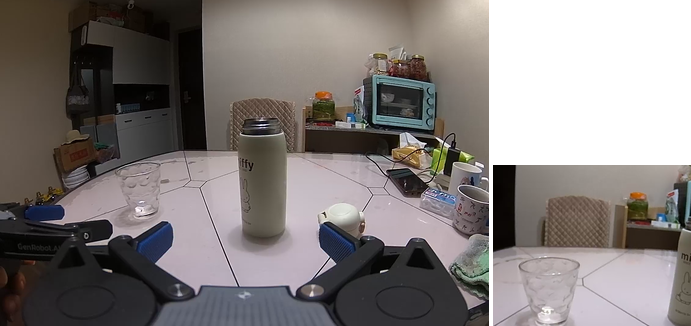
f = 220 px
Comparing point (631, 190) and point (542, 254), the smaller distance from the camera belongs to point (542, 254).
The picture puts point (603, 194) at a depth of 1.6 meters.
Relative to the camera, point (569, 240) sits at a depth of 1.4 meters.
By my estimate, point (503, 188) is 2.9 meters from the camera.
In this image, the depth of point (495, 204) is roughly 2.9 meters.
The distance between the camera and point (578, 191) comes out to 1.5 meters.
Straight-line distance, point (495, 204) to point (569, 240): 2.0 meters.
